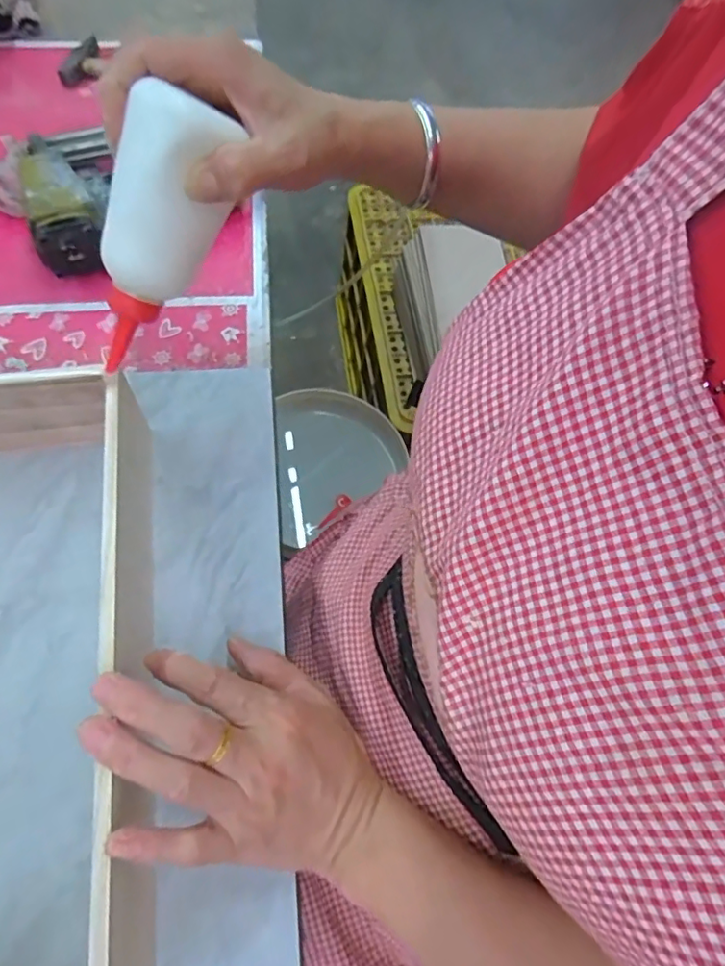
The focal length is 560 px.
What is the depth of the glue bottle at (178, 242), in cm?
30.4
